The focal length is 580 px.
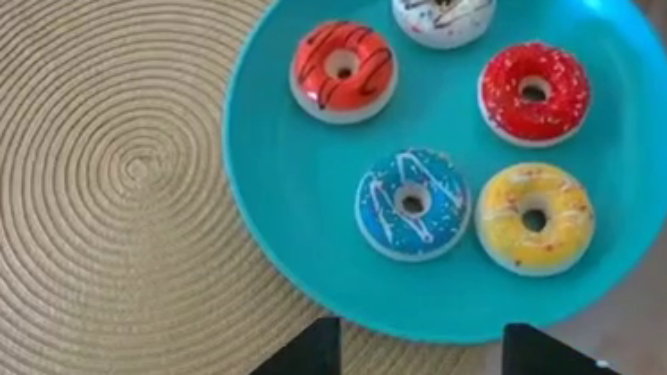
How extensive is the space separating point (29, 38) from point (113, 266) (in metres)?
0.139

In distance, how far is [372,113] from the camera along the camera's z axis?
275 mm

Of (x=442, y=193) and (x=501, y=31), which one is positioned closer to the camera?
(x=442, y=193)

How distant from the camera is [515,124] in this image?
0.256m

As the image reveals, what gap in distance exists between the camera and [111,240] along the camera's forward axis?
0.281 metres

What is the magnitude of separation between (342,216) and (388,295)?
0.044 metres

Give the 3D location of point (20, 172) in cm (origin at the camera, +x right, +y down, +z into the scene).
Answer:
(-15.4, -0.7, 29.9)

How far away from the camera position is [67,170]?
0.297 m

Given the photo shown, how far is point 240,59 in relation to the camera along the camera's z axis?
0.902ft

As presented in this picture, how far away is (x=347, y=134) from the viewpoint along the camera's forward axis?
279 mm

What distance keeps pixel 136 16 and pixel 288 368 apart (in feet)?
0.938

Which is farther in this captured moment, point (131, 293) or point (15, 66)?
point (15, 66)

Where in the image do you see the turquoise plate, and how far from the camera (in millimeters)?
(283, 186), 264 millimeters

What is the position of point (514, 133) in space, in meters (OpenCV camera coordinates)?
(0.081, -0.024, 0.257)

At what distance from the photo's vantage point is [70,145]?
301mm

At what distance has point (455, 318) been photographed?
0.229 meters

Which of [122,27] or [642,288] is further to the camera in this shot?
[122,27]

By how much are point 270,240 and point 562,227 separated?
122 millimetres
